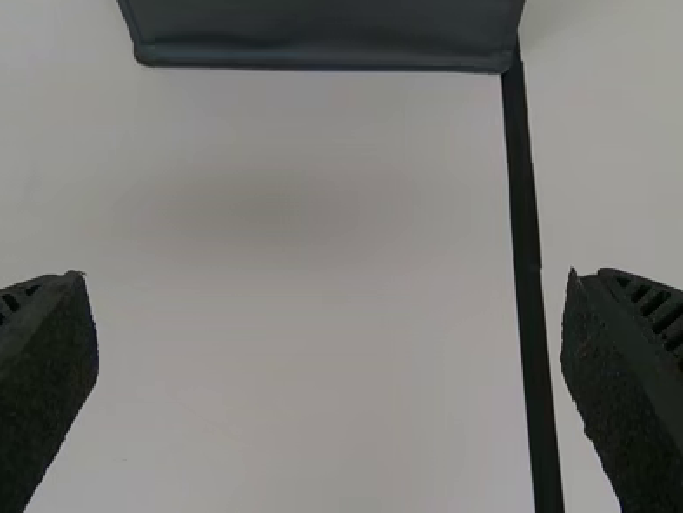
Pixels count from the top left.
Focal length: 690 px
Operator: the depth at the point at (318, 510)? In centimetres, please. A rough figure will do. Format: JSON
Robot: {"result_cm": 41}
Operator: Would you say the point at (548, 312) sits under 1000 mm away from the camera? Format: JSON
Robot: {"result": true}
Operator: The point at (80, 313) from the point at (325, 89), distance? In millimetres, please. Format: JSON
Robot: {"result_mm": 441}
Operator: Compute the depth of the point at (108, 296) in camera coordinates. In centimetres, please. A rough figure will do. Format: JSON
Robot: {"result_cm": 47}
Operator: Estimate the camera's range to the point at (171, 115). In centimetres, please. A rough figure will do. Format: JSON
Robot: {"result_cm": 53}
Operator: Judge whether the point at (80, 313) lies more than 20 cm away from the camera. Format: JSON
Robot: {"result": false}
